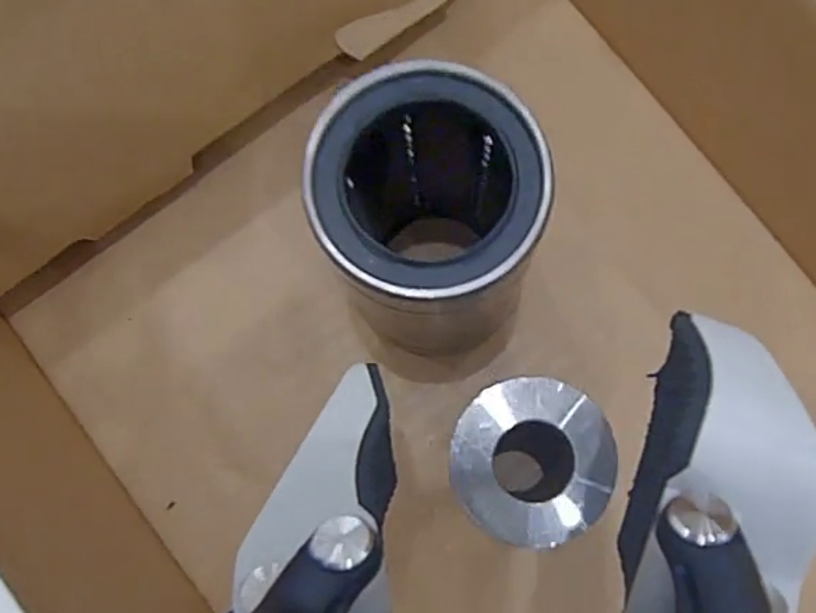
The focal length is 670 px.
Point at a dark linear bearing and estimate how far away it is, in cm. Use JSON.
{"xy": [426, 198], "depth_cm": 17.4}
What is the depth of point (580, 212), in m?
0.205
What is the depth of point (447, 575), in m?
0.193
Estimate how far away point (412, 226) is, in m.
0.191
